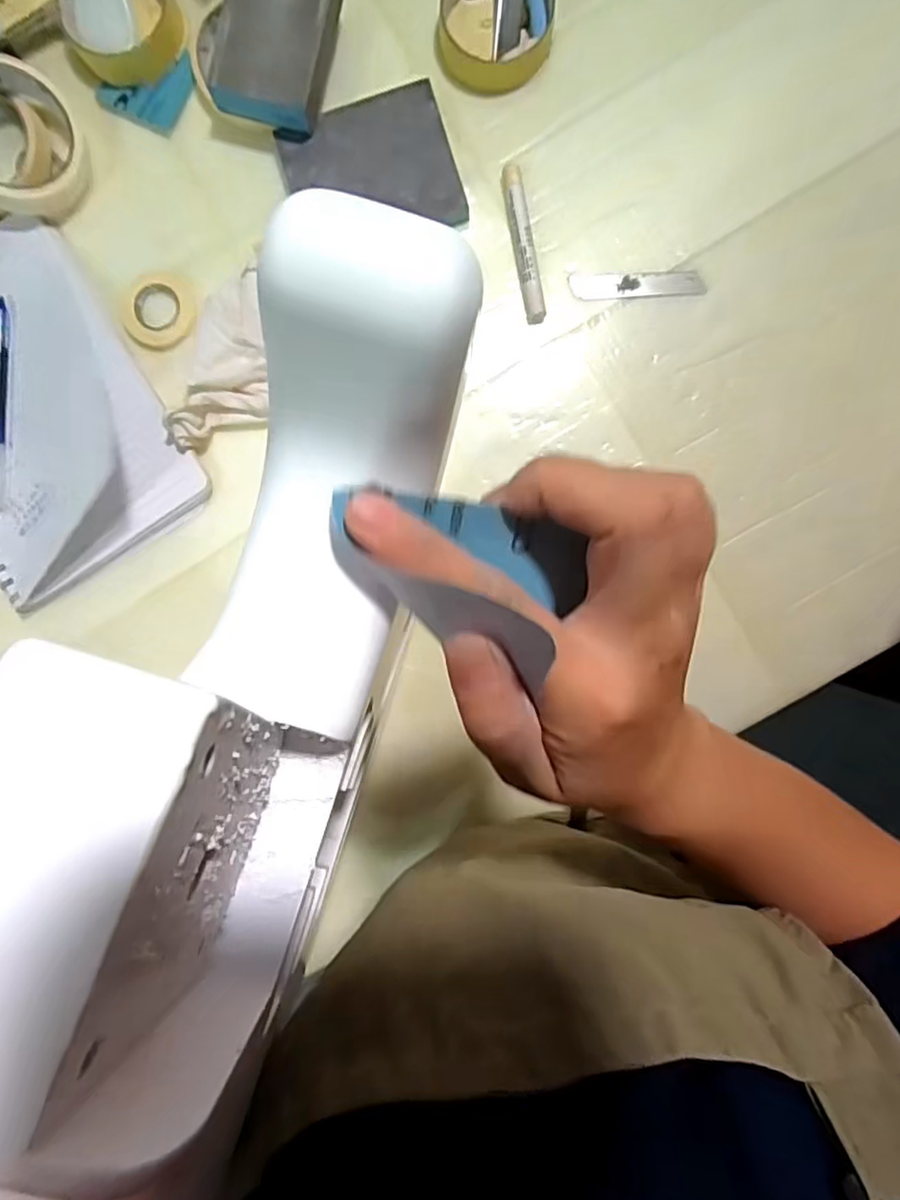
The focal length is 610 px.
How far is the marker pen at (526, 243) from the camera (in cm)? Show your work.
Edges: (507, 164), (538, 324)
Actual span across the view ≈ 11.9 cm
Span in pixels = √((538 - 507)² + (324 - 164)²) = 163 px
Distance from the camera = focal length × actual span / span in pixels = 610 × 11.9 / 163 = 44.5 cm
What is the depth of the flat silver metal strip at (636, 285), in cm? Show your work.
Edges: (568, 288), (705, 282)
Actual span across the view ≈ 10.1 cm
Span in pixels = √((705 - 568)² + (288 - 282)²) = 137 px
Distance from the camera = focal length × actual span / span in pixels = 610 × 10.1 / 137 = 45.0 cm
